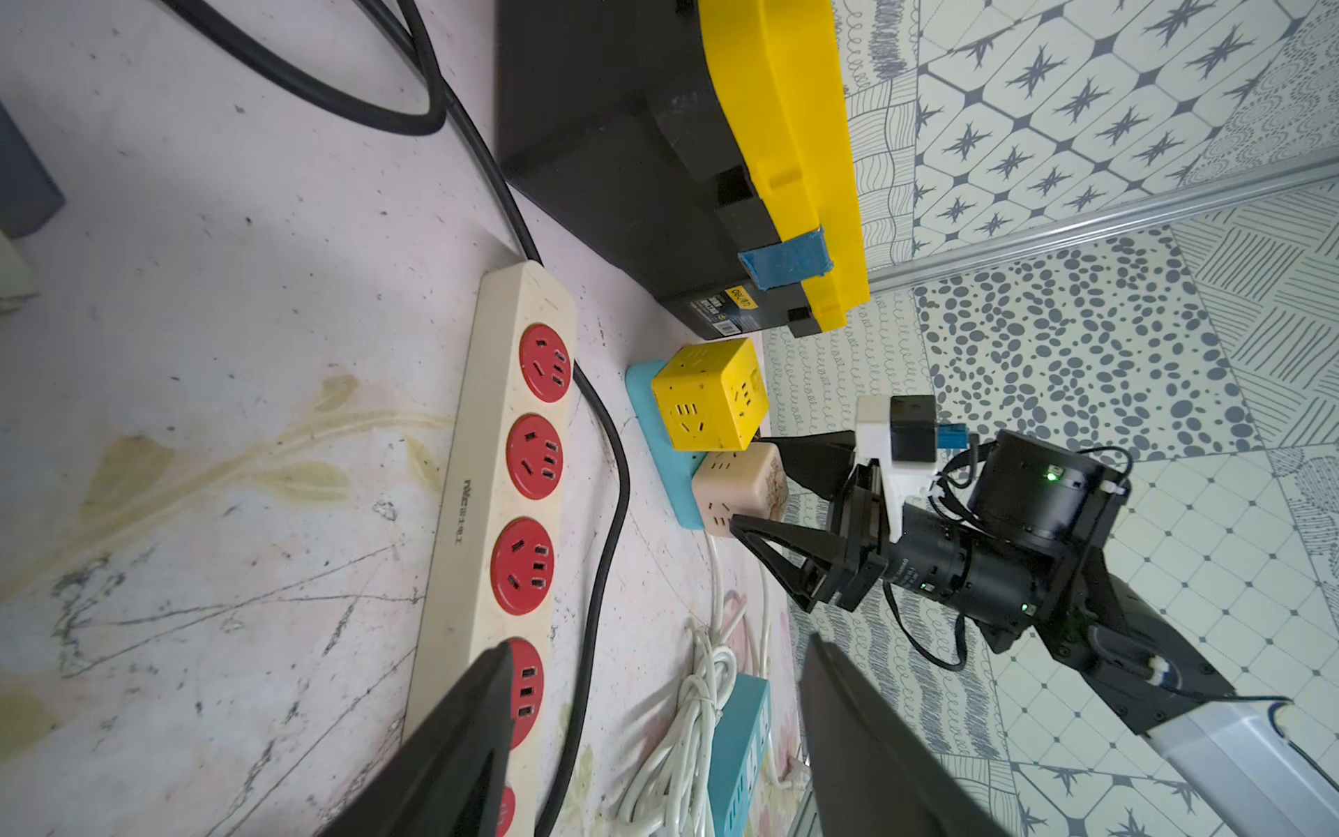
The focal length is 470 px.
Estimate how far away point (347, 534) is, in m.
0.167
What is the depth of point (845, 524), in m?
0.331
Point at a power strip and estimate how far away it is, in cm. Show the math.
Location: (495, 553)
Edge pixels: (436, 542), (560, 553)
Size in the image = sqrt((560 - 436)^2 + (553 - 542)^2) = 124 px
Physical size: about 5.3 cm
Distance = focal length * physical size / size in the image = 470 * 5.3 / 124 = 20.1 cm
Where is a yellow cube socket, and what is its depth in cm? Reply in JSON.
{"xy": [708, 388], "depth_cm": 31.5}
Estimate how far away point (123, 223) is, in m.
0.127
